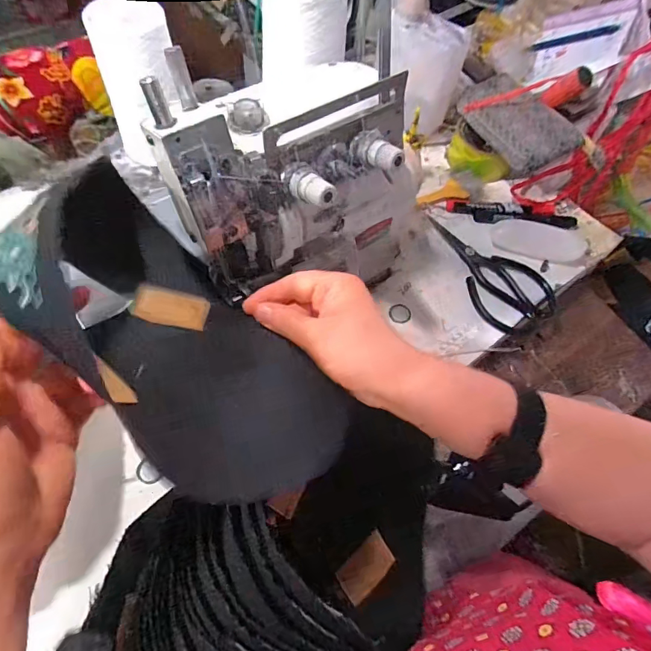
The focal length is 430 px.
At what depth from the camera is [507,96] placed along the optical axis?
55.5 cm

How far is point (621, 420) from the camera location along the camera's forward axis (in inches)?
11.85

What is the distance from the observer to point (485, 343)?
47.8 cm

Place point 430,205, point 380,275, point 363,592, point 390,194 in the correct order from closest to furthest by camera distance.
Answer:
1. point 363,592
2. point 390,194
3. point 380,275
4. point 430,205

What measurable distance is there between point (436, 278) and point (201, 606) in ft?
1.34

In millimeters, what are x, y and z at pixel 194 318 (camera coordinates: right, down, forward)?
(-103, -5, 335)

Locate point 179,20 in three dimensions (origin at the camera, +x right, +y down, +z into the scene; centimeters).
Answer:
(-35.6, -74.6, 104.3)

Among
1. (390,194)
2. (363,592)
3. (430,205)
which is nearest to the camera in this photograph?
(363,592)

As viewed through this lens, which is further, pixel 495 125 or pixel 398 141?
pixel 495 125

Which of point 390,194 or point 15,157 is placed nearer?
point 390,194

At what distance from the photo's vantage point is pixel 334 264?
0.40 meters

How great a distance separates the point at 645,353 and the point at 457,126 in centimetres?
38.4

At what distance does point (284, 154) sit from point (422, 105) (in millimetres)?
369

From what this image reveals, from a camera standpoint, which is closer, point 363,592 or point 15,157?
point 363,592

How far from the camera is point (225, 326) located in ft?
1.13

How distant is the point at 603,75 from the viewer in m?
0.55

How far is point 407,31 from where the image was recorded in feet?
1.72

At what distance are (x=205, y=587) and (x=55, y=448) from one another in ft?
0.40

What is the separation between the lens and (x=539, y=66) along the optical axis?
63.1 centimetres

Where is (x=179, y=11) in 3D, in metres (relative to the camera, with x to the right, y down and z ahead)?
(-0.355, -0.762, 1.037)

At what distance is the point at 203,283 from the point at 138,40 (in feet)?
0.94

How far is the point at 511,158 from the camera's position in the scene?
1.730 ft

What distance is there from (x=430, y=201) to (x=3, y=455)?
51.8cm
